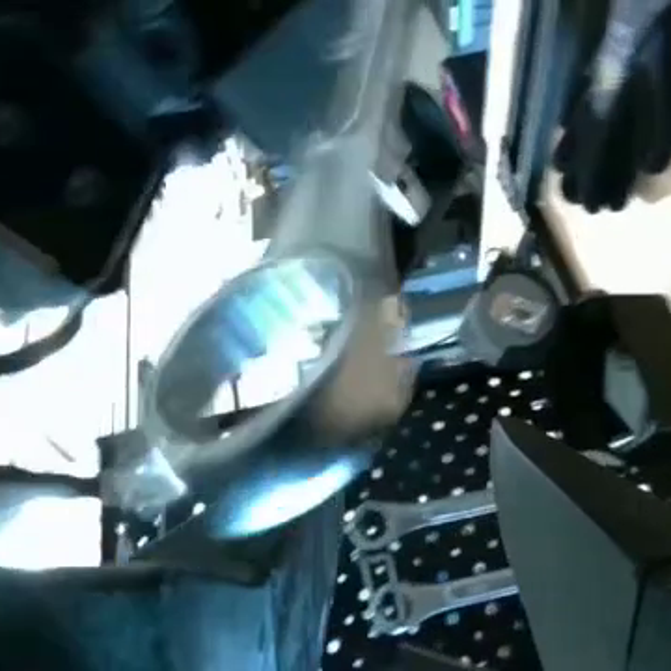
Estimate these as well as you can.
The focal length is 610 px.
Query: In the gripper's camera frame: up or down to point at the silver wrench located at (381, 522)?
Result: down
Query: How far apart are the jaw tips and the black glove located at (630, 109)? A rough figure will do. Write numbers in words.
Result: three hundred sixty-eight millimetres
Query: Along the approach axis only, how far from the fingertips to the silver wrench located at (381, 522)? A rough figure will do. Write numbers in words.
Result: one hundred fifty-seven millimetres
Query: Relative to my fingertips, how far to the side is the silver wrench located at (381, 522)? A rough figure will do. Write numbers in words.
Result: left six millimetres
